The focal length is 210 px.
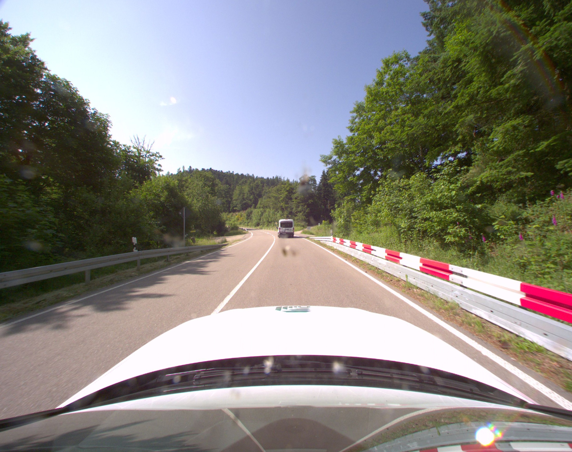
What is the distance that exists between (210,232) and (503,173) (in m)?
64.3

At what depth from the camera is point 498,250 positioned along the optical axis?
19.6 ft

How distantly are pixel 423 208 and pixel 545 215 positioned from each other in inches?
134

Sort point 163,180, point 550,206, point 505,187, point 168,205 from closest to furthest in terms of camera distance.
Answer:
1. point 550,206
2. point 505,187
3. point 168,205
4. point 163,180

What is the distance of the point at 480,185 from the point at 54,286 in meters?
15.4

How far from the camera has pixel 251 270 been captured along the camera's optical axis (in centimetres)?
754

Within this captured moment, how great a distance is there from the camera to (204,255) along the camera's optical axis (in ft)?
41.6

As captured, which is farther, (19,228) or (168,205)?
(168,205)

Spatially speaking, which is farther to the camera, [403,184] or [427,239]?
[403,184]

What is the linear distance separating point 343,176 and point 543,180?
40.0 ft

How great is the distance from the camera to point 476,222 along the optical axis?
6821mm

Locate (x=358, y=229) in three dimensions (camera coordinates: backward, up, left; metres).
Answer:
(-14.85, -0.36, -4.76)

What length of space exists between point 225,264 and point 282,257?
2915mm

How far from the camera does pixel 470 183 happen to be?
824cm

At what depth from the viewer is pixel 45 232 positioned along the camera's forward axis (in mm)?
6591

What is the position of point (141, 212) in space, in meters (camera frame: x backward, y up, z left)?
(-12.93, 0.75, 8.98)

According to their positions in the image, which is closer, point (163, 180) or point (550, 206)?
point (550, 206)

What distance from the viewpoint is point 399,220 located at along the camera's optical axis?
410 inches

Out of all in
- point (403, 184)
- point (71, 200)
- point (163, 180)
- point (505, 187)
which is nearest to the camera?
point (505, 187)

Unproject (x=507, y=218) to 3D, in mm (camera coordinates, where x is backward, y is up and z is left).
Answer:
(-6297, 177, -6387)

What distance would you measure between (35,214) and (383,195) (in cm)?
1665

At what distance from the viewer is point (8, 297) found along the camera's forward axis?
5.77 m

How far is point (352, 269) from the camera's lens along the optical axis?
742 centimetres
